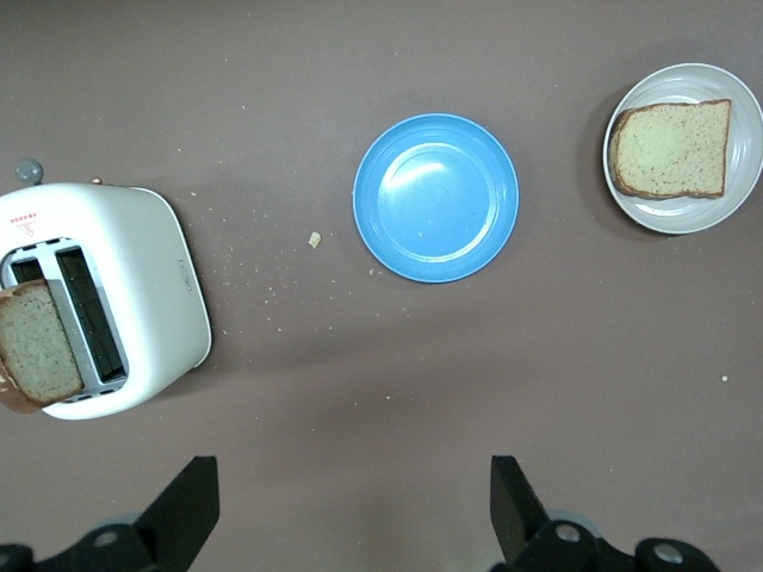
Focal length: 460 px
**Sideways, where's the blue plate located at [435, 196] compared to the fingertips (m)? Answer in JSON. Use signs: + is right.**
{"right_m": 0.071}

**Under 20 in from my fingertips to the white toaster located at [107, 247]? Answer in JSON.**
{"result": true}

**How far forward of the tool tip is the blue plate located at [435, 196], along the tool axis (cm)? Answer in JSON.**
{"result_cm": 41.4}

